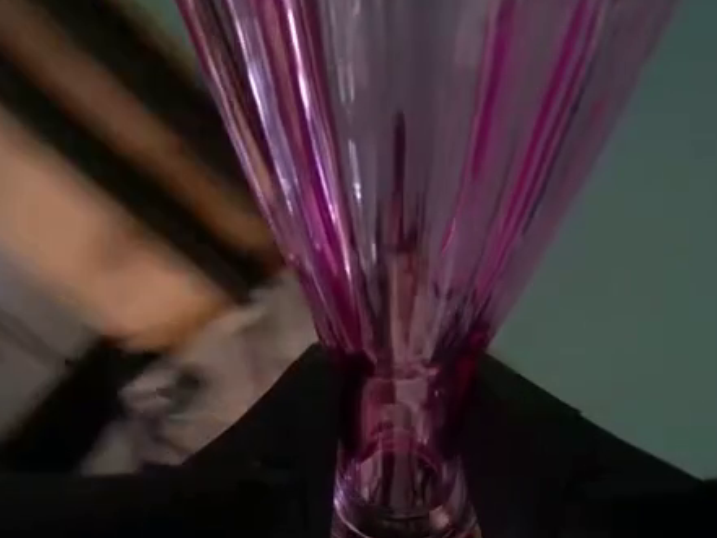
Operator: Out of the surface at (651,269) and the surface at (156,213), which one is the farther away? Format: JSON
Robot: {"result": "surface at (156,213)"}
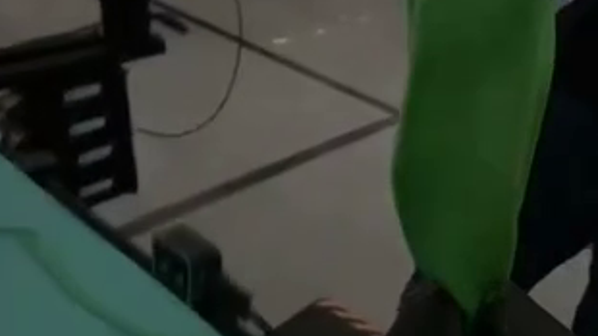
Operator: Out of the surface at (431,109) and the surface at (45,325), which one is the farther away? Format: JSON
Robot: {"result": "surface at (45,325)"}
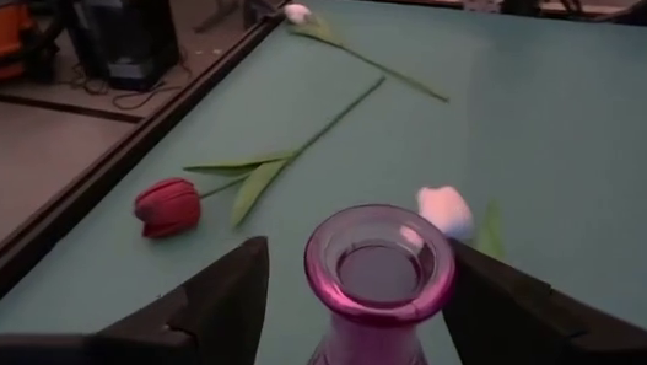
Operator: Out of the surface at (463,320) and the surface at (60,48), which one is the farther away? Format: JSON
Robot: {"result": "surface at (60,48)"}
